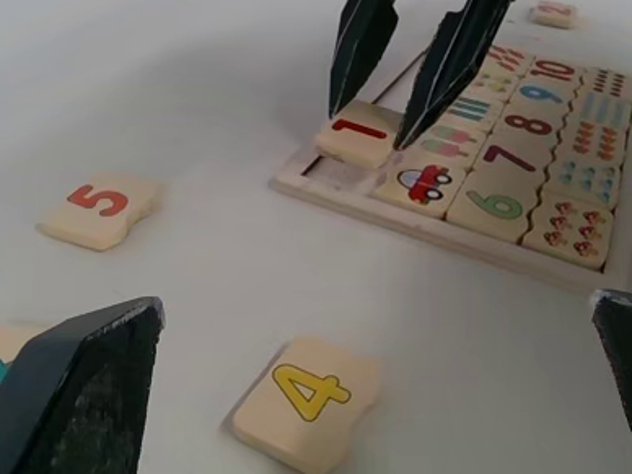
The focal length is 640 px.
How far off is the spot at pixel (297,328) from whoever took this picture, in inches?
7.2 in
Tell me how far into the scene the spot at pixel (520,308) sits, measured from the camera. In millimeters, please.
197 mm
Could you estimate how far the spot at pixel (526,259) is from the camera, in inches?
8.5 in
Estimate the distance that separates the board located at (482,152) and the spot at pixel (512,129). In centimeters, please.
3.1 cm
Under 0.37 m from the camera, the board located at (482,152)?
Yep
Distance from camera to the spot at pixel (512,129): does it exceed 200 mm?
Yep
